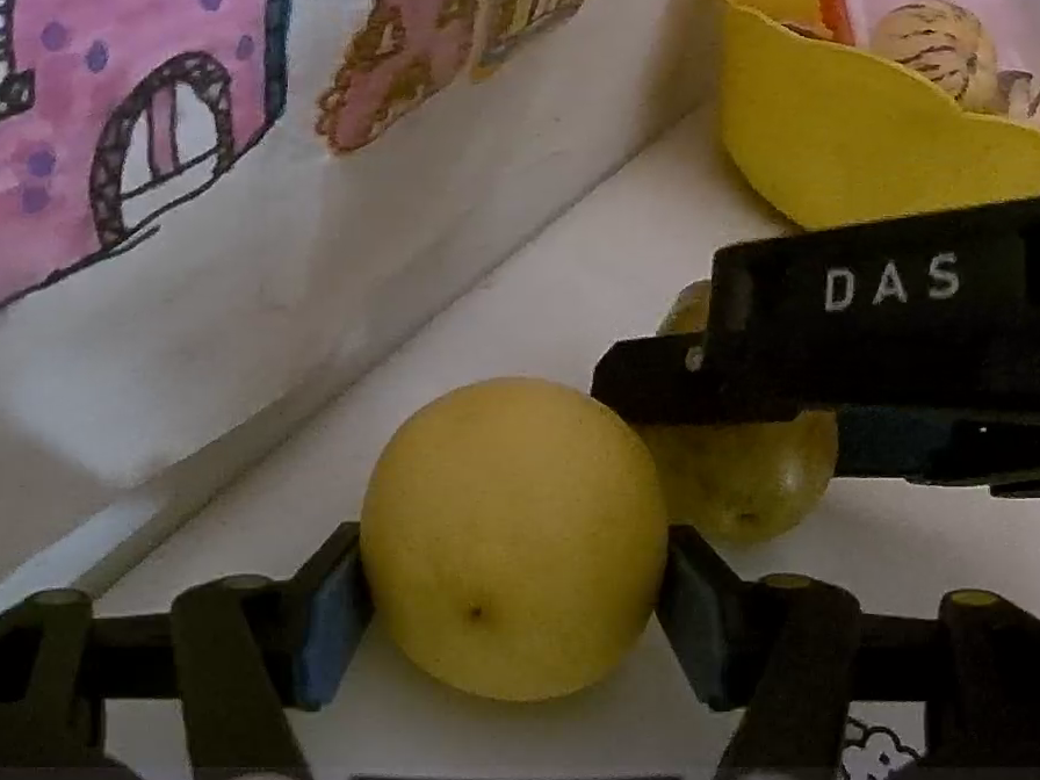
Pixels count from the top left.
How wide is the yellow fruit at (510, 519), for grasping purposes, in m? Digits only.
0.048
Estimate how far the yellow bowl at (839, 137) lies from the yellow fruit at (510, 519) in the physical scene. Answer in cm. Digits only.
24.1
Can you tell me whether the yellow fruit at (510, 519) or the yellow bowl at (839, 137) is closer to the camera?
yellow fruit
